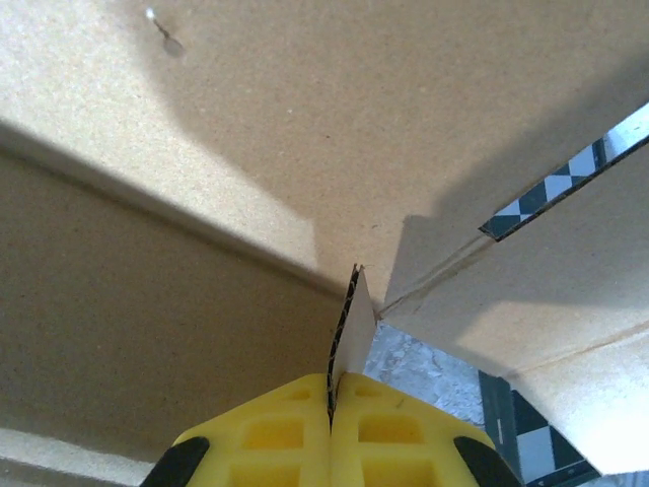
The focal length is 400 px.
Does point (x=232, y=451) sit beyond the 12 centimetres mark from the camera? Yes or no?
No.
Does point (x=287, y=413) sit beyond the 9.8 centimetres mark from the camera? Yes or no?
No.
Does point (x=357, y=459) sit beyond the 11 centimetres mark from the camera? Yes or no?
No.
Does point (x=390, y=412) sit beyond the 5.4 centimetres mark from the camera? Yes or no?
Yes.
